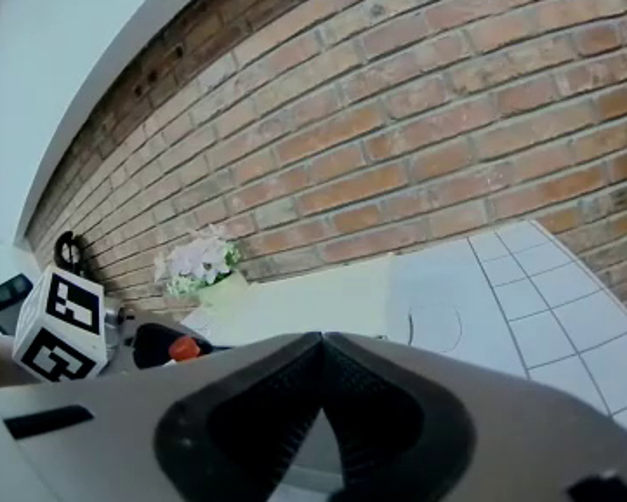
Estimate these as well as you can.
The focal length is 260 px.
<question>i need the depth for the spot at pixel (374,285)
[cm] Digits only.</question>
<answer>30.4</answer>
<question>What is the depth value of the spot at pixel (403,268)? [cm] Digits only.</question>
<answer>47.1</answer>
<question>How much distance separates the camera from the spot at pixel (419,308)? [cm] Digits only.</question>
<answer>35.4</answer>
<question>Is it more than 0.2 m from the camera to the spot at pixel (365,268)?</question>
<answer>Yes.</answer>
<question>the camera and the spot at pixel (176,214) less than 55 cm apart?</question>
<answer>No.</answer>
